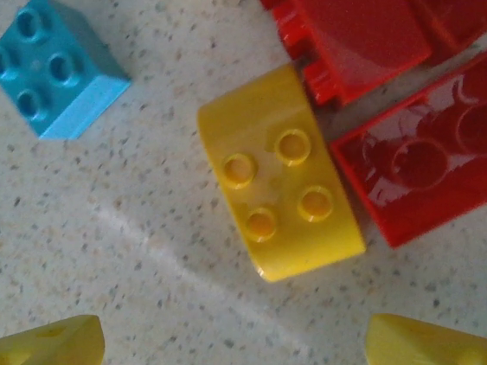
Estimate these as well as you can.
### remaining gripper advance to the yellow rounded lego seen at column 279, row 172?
1.9 centimeters

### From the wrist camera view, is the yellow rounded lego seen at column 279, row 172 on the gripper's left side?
No

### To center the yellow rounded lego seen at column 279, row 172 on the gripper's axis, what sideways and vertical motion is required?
Right by 1.2 centimeters, then up by 3.9 centimeters

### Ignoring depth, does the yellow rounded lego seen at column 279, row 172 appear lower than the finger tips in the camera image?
No

